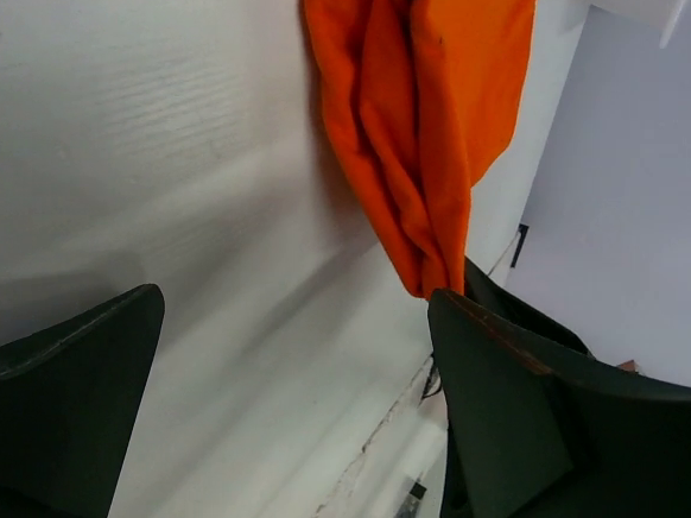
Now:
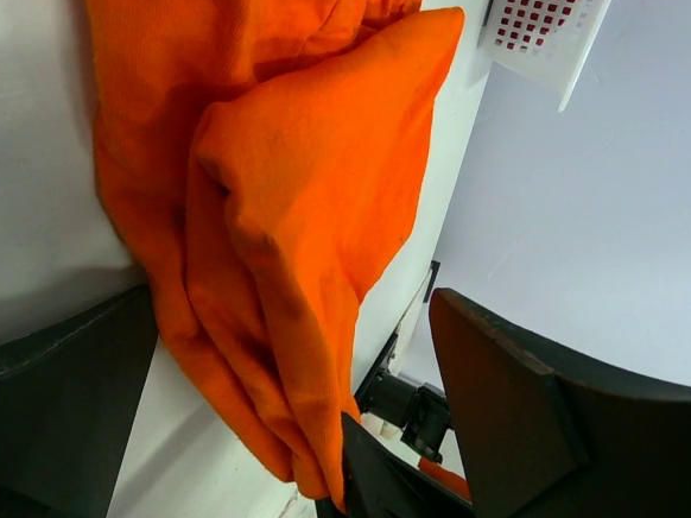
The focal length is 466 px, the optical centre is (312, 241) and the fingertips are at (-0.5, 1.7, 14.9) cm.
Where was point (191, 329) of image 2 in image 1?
[356, 144]
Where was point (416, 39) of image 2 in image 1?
out of view
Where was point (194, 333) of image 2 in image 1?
[358, 148]
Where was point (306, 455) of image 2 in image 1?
[437, 258]
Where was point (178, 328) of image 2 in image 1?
[346, 142]
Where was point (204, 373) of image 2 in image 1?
[364, 184]
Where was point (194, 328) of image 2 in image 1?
[358, 143]
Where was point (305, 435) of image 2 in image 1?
[438, 241]
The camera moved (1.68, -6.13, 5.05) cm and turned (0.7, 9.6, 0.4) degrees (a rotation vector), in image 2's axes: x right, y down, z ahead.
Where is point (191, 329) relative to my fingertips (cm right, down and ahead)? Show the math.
Same point in image 1: (356, 144)
Lens distortion: small
With the camera's turn undone = (356, 144) rotated by (-0.7, -9.6, -0.4) degrees = (277, 150)
Shift in y = 150 − 329 = -179 px
Pixels from centre = 150 − 241 = -91 px
Depth = (focal length × move down − pixels from centre × move ahead) / shift = (466 × (-6.13) − (-91) × 5.05) / (-179) = (-2856.58 − (-459.55)) / (-179) = -2397.03 / (-179) = 13.4 cm
Right of the camera = (x − centre x) × depth / focal length = (191 − 312) × 13.4 / 466 = -3.5 cm
Down from the camera = (y − centre y) × depth / focal length = (329 − 241) × 13.4 / 466 = 2.5 cm
From the fingertips = (right, down, depth) − fingertips = (-3.5, 2.5, 13.4) − (-0.5, 1.7, 14.9) = (-3.0, 0.8, -1.5) cm
Would closing now pinch that exact spot? maybe
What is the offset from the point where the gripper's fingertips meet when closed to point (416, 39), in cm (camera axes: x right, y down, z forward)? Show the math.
Same point in image 1: out of view, so can't triangulate
Depth ≈ 19.6 cm
Right of the camera = (x − centre x) × depth / focal length = (416 − 312) × 19.6 / 466 = 4.4 cm
Down from the camera = (y − centre y) × depth / focal length = (39 − 241) × 19.6 / 466 = -8.5 cm
From the fingertips = (right, down, depth) − fingertips = (4.4, -8.5, 19.6) − (-0.5, 1.7, 14.9) = (4.9, -10.2, 4.7) cm
Would closing now pinch that exact spot? no
